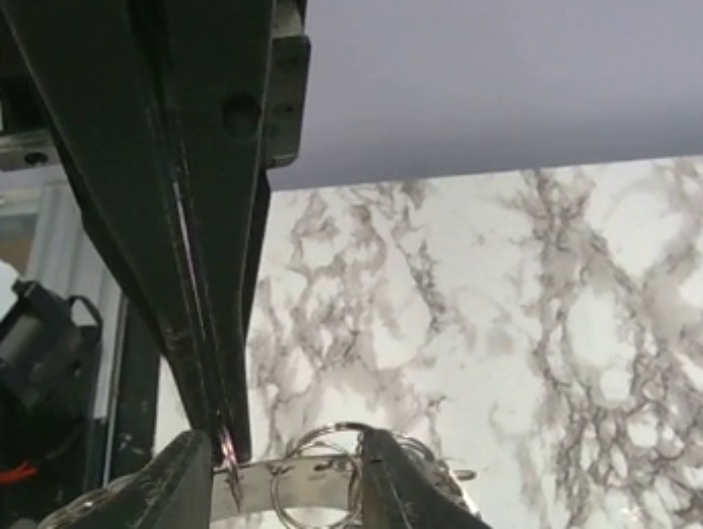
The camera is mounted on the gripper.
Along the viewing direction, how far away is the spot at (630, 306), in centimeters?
66.2cm.

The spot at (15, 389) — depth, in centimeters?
Depth: 48.3cm.

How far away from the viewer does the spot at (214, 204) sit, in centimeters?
Depth: 16.3cm.

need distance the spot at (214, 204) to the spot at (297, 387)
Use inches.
Around 18.4in, point to point.

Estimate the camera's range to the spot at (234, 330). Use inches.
Roughly 6.8in from the viewpoint.

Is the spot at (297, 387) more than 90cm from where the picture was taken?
no

